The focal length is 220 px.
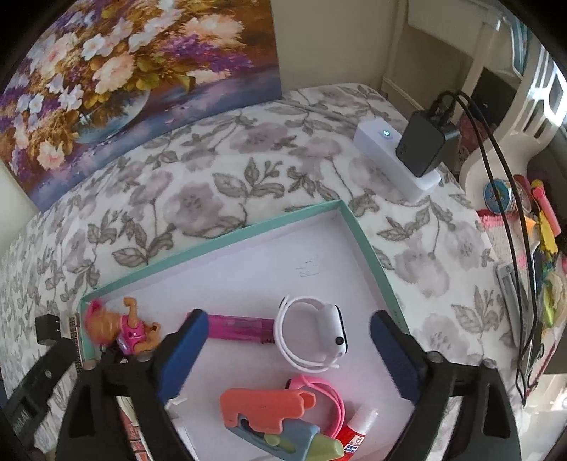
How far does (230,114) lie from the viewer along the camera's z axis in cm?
28.4

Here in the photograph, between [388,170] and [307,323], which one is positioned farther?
[388,170]

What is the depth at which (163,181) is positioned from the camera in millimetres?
236

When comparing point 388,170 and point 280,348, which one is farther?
point 388,170

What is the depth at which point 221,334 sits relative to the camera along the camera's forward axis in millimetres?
160

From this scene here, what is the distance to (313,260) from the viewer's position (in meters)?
0.189

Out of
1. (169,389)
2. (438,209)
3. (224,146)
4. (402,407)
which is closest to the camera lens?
(169,389)

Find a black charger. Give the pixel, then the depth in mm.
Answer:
(421, 145), 162 mm

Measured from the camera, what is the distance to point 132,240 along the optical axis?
208mm

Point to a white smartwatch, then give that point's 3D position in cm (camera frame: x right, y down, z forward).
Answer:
(315, 331), at (2.3, 6.6, 16.7)

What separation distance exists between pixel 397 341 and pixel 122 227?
0.295 metres

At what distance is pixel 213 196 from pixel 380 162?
0.638 ft

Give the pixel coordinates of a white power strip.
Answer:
(393, 159)

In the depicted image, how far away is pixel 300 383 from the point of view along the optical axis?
13.4cm

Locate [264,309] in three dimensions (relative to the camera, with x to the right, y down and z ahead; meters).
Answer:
(-0.019, 0.049, 0.175)

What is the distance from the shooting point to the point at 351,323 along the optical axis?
168mm

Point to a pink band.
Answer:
(329, 400)

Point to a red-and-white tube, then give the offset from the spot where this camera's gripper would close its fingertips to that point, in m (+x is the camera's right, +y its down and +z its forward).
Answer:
(358, 428), offset (0.053, 0.099, -0.012)

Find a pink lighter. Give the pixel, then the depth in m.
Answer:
[241,327], 0.160 m

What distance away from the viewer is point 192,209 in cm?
21.8

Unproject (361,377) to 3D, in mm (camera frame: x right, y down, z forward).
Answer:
(61, 105, 150)

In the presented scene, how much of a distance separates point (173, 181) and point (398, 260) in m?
0.270

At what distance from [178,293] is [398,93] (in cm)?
51.7
